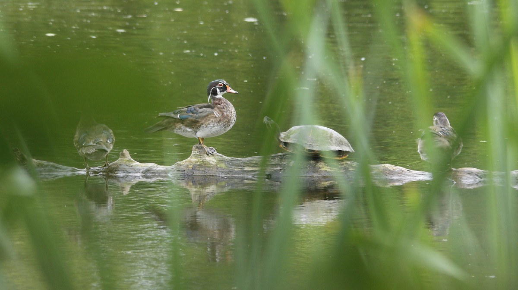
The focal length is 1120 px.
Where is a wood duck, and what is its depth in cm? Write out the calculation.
Position in the image: (202, 117)
Edge pixels: (146, 131), (236, 93)
Apparent size = √((236 − 146)² + (131 − 93)²) = 98 px
Actual size ≈ 42.4 cm
Depth = focal length × actual size ÷ apparent size = 1120 × 42.4 ÷ 98 = 484.6 cm
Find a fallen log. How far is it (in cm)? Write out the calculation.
Position in the image: (254, 170)
Edge pixels: (19, 159), (516, 177)
Apparent size = √((516 − 19)² + (177 − 159)²) = 497 px
Actual size ≈ 210.9 cm
Depth = focal length × actual size ÷ apparent size = 1120 × 210.9 ÷ 497 = 475.3 cm
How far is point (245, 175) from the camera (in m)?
4.737
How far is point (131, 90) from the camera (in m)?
1.903
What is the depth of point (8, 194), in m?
1.917
